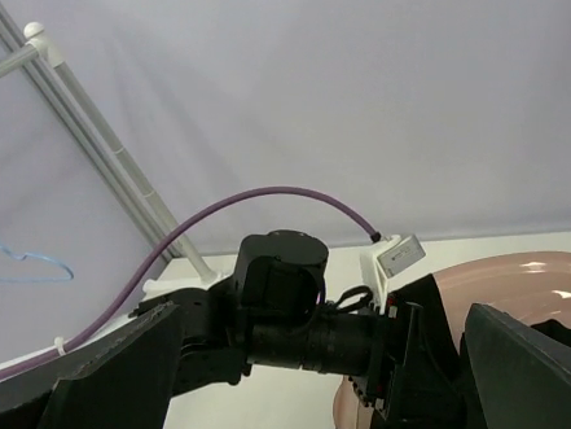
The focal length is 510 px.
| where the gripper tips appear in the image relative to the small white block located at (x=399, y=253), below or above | below |
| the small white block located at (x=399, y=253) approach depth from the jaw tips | 8 in |
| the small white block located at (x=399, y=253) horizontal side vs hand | right |
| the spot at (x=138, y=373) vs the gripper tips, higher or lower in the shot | lower |
